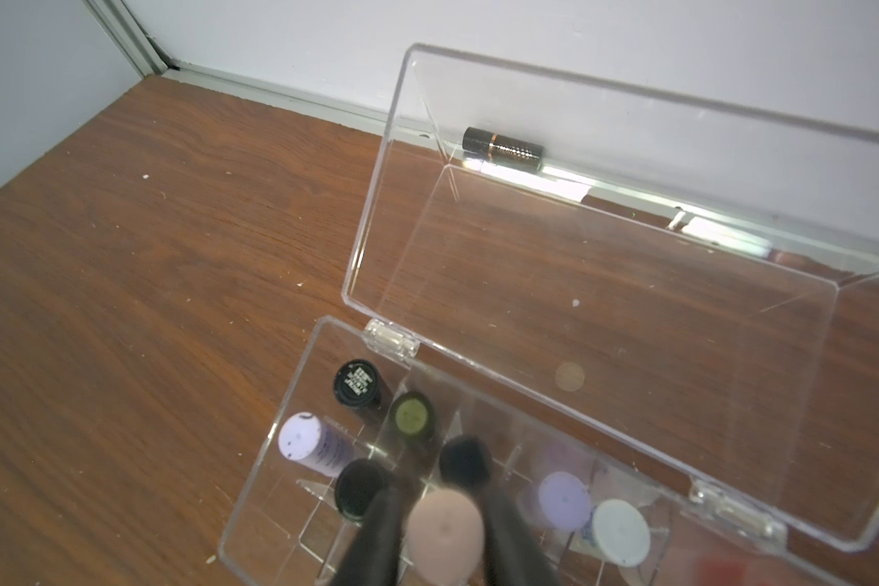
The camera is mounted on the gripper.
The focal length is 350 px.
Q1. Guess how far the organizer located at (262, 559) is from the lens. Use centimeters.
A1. About 19.2 centimetres

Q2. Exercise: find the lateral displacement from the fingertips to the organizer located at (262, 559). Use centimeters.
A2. Left by 9.2 centimetres

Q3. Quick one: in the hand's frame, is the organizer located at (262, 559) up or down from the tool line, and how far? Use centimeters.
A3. Down by 11.4 centimetres

